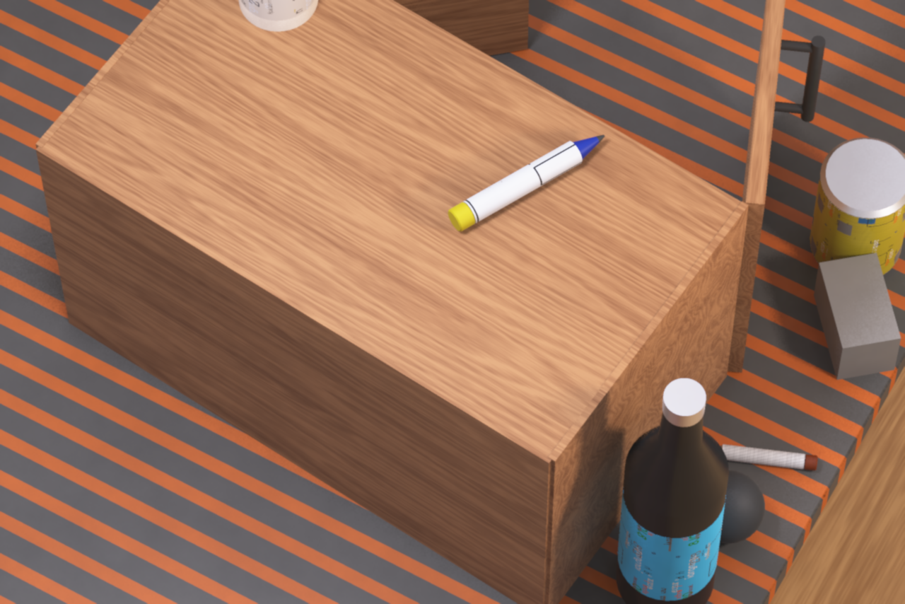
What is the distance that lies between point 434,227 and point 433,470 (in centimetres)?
18.5

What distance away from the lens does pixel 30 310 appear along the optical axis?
3043 millimetres

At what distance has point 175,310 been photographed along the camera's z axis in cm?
287.9

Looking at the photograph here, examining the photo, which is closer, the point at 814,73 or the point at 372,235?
the point at 372,235

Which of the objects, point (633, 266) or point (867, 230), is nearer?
point (633, 266)

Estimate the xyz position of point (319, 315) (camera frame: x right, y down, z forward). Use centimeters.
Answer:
(-9.6, 1.0, 273.5)

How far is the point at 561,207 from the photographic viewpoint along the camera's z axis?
277.8 centimetres

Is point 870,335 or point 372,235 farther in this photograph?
point 870,335

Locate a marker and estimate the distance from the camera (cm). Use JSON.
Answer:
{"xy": [770, 457], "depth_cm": 296.4}

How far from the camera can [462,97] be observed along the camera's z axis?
282.4cm

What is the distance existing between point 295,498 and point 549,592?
0.225m

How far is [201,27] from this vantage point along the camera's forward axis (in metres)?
2.855

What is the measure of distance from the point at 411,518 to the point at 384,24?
38.0 centimetres

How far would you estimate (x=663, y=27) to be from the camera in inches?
124.89

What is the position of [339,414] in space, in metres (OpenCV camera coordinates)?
(-0.085, 0.084, 2.841)

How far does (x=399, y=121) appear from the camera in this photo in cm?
281.4

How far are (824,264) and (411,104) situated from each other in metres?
0.390

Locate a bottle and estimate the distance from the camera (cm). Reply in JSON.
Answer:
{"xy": [672, 506], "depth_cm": 274.0}

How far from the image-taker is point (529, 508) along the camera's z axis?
9.054 feet
